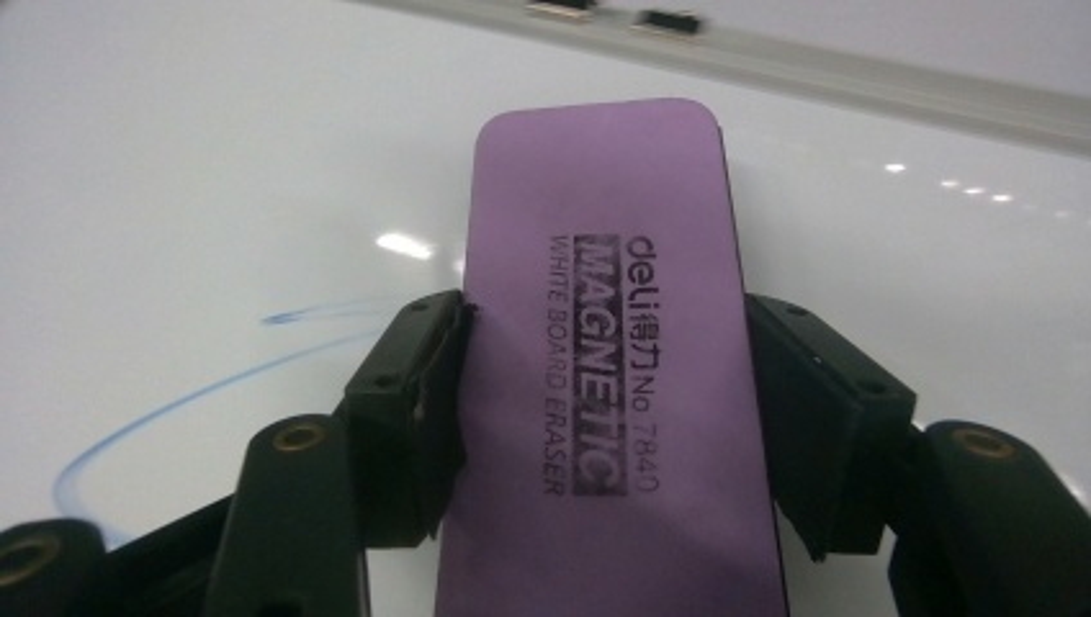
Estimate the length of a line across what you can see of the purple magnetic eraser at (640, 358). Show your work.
Actual span ≈ 4.2 cm
Endpoints: (467, 358), (750, 358)
Apparent span = 750 - 467 = 283 px
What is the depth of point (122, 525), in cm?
12.1
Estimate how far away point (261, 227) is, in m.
0.149
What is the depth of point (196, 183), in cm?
15.8
